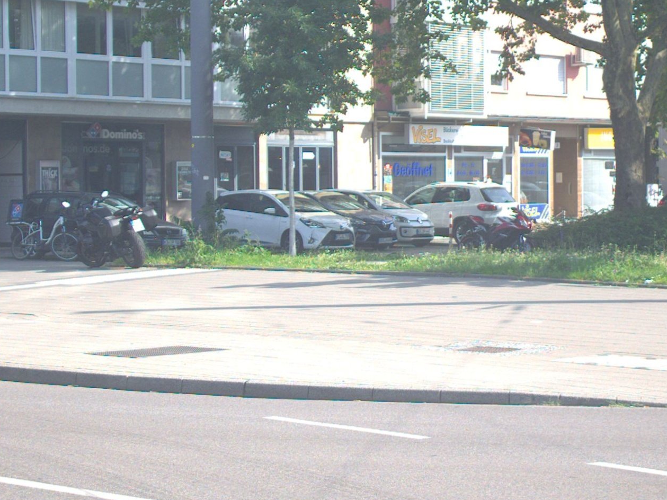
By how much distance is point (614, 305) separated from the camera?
1879cm

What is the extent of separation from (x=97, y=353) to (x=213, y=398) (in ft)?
9.75

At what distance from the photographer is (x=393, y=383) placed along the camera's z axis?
40.8ft

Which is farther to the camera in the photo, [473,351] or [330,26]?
[330,26]

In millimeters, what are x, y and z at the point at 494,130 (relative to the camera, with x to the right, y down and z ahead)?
(5509, -4063, 61970)

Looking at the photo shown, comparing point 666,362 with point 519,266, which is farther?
point 519,266

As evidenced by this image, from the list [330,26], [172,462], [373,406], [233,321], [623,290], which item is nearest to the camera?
[172,462]

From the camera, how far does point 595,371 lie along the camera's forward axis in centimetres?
1292

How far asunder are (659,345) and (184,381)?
185 inches

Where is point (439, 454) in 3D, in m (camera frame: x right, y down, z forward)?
(0.53, 1.01, 8.98)

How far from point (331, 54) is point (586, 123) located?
32.6m

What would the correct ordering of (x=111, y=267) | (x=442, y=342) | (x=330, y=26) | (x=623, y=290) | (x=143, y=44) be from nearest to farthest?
(x=442, y=342) < (x=623, y=290) < (x=111, y=267) < (x=330, y=26) < (x=143, y=44)

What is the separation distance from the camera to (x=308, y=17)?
30456mm

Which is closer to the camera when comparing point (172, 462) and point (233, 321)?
point (172, 462)

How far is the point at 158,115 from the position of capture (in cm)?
4615

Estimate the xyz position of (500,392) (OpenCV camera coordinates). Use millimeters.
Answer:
(1099, 934, 11941)

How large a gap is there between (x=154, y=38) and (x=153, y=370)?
31.6 meters

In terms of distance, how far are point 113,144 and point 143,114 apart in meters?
1.73

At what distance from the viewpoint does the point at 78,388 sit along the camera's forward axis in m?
12.0

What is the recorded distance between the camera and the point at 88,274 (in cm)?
2399

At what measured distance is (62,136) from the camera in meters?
43.9

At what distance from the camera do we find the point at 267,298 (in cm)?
2001

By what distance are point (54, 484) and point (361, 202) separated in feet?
110
